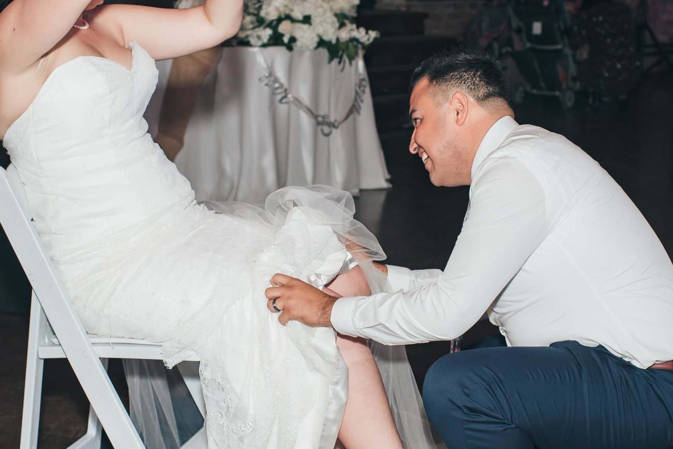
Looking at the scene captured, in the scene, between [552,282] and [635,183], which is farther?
[635,183]

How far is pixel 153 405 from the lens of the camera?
2523mm

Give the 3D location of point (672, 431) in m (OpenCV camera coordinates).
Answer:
(0.65, 0.40, 2.08)

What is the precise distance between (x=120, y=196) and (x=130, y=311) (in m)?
0.23

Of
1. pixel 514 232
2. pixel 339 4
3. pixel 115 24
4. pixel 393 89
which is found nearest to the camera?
pixel 514 232

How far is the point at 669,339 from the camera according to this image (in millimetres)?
2070

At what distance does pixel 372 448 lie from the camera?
2.22 metres

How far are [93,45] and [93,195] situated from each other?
1.01ft

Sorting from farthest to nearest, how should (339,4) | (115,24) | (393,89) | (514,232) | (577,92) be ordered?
(577,92), (393,89), (339,4), (115,24), (514,232)

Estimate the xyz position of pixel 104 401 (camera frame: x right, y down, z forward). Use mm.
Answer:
(-457, 350, 2229)

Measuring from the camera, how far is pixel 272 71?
5.33m

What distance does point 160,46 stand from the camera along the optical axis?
7.94 feet

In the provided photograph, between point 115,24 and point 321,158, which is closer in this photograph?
point 115,24

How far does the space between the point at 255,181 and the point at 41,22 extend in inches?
131

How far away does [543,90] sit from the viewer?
30.4 ft

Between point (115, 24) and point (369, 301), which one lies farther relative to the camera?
point (115, 24)

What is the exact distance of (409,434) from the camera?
2388mm

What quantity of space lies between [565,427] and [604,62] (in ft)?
24.0

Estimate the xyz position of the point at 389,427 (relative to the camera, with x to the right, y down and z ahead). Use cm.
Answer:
(11, 41, 223)

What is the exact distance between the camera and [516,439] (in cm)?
200

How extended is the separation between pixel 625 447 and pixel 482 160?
613 millimetres

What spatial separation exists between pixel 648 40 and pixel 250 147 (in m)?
8.26

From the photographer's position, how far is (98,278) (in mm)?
2192
